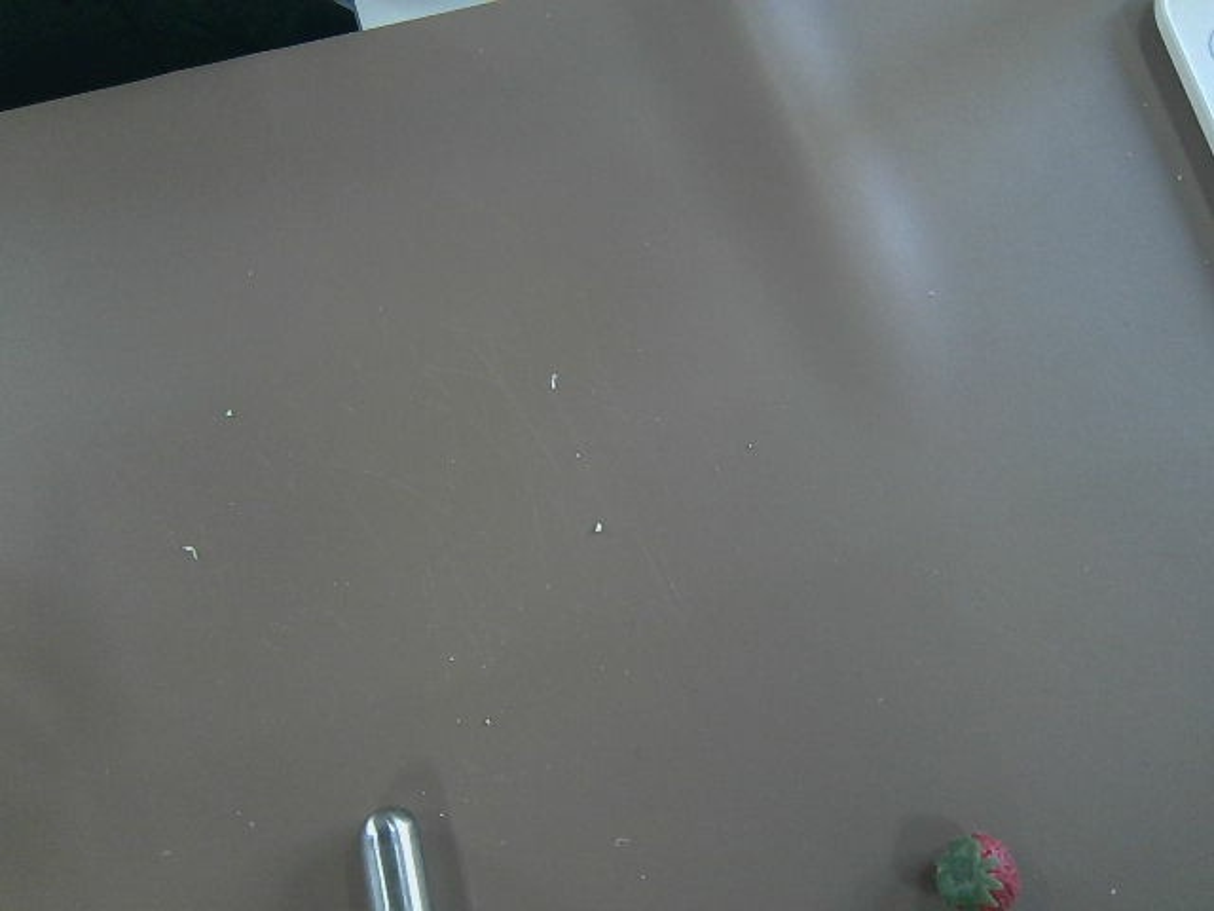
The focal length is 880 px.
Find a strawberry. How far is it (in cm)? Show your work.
Pixel: (975, 868)
Edge pixels: (936, 872), (1017, 872)
Size in the image = 1017 - 936 = 81 px
Actual size ≈ 3.1 cm
Depth = focal length · actual size / size in the image = 880 · 3.1 / 81 = 33.7 cm
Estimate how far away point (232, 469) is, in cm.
39.4
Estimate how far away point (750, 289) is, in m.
0.429
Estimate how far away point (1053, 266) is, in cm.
44.2
